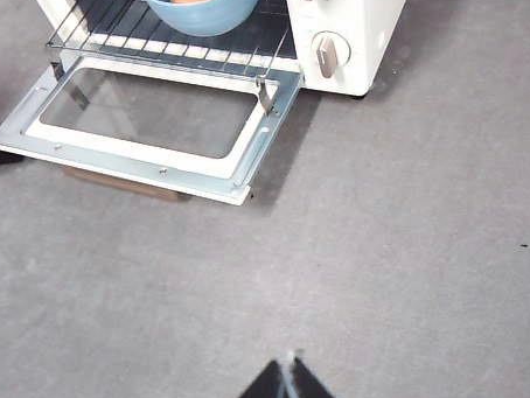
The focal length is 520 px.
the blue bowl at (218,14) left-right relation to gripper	Left
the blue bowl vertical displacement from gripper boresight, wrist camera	Up: 4.5 inches
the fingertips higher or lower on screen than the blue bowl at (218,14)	Lower
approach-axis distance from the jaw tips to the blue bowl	15.4 inches
